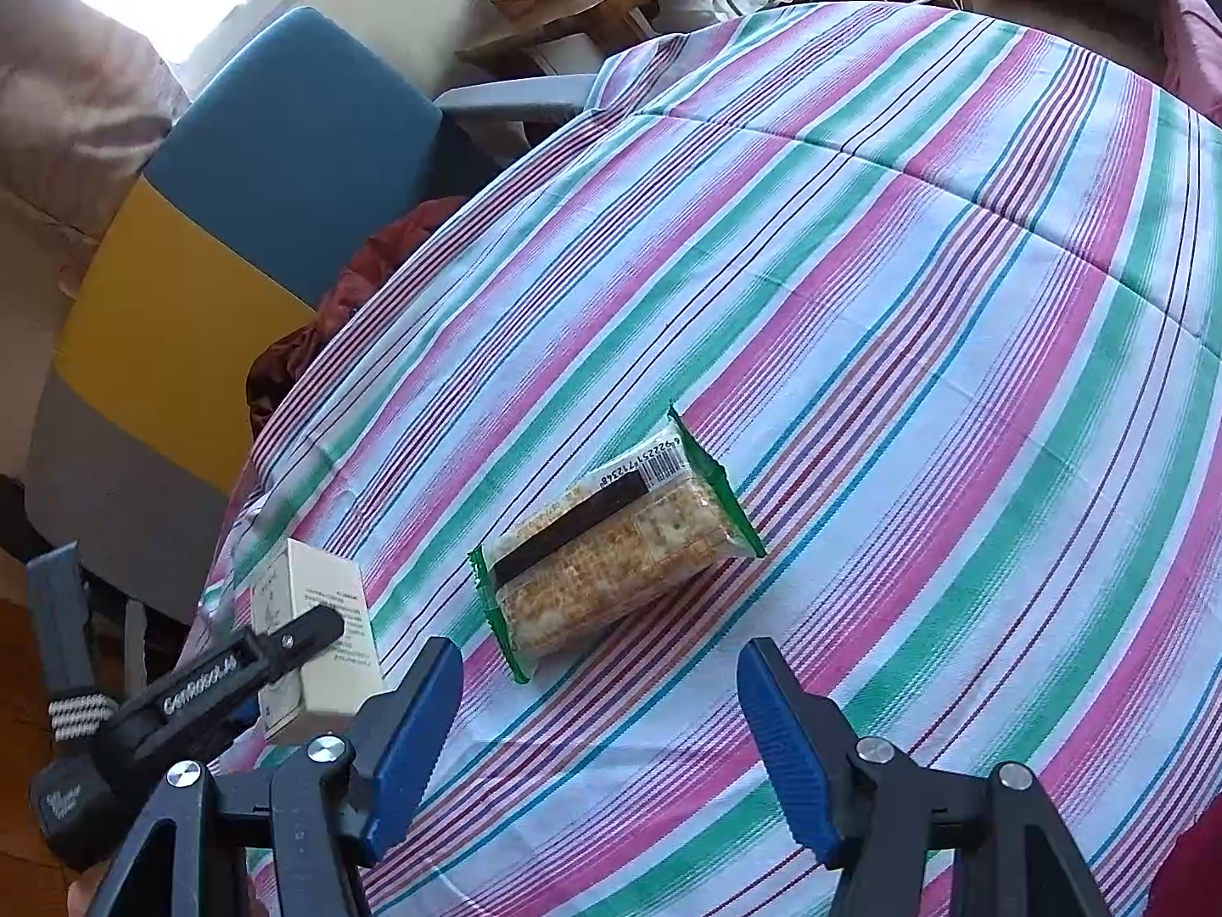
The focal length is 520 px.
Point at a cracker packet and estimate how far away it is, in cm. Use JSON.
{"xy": [614, 551], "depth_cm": 17.1}
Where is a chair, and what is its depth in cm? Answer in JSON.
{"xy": [288, 139], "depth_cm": 54.3}
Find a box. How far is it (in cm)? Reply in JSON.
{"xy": [340, 677], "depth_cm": 21.5}
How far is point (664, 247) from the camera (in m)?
0.243
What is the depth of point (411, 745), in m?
0.083
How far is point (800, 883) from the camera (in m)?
0.119
